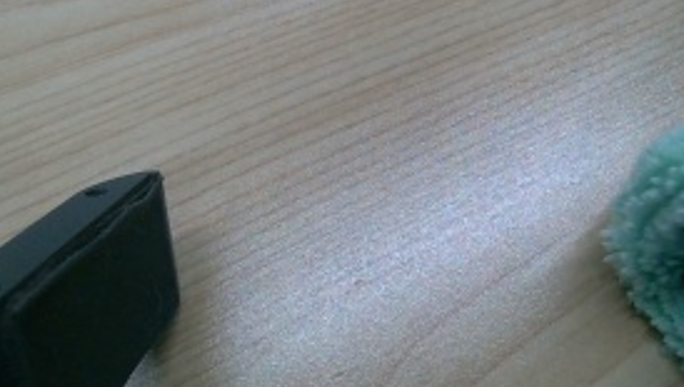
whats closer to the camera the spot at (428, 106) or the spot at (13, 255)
the spot at (13, 255)
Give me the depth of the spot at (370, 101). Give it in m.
0.114 m
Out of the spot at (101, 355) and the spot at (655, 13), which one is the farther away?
the spot at (655, 13)
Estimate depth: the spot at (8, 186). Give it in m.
0.111 m
